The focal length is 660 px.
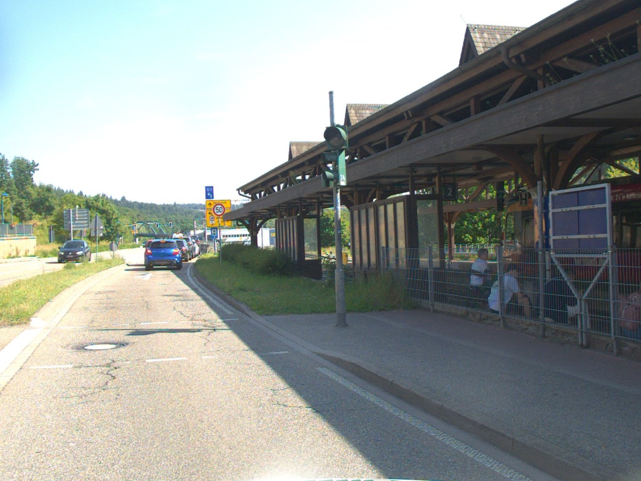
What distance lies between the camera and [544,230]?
9.26m

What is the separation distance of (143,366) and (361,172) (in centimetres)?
899

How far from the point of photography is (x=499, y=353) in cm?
828

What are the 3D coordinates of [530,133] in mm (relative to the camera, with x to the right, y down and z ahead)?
(3369, -1633, 10537)

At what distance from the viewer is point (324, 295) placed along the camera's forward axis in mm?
14775

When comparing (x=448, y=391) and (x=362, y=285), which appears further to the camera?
(x=362, y=285)

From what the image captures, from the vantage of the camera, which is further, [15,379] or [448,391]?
[15,379]

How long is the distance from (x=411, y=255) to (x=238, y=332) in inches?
195

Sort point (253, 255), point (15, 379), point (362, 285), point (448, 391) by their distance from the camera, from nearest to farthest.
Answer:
point (448, 391) → point (15, 379) → point (362, 285) → point (253, 255)

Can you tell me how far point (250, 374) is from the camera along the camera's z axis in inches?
290

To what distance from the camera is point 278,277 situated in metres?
21.9

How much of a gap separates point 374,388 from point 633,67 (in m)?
4.47

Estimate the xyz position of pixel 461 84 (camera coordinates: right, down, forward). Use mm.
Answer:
(3441, -3622, 15991)

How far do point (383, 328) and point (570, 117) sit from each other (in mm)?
4219

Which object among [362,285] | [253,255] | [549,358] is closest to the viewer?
[549,358]

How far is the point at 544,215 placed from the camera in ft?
30.5

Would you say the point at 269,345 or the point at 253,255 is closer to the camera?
the point at 269,345

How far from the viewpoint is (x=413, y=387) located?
619 centimetres

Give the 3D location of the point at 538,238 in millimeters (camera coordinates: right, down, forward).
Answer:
(3135, -35, 9447)

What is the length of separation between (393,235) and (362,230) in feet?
7.83

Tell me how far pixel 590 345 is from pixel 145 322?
7.66 metres

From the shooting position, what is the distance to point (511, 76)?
12.9 metres

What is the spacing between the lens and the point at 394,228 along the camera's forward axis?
50.3ft
